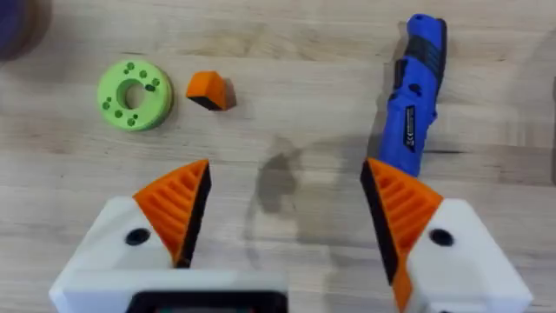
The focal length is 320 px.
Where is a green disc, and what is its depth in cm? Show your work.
Pixel: (132, 72)
Opposite edges: (97, 95), (171, 95)
Size in the image = 171 - 97 = 74 px
Real size ≈ 9.0 cm
Distance from the camera = focal length * real size / size in the image = 320 * 9.0 / 74 = 38.9 cm
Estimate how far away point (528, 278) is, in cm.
37.3
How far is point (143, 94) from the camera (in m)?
0.405
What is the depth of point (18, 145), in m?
0.418
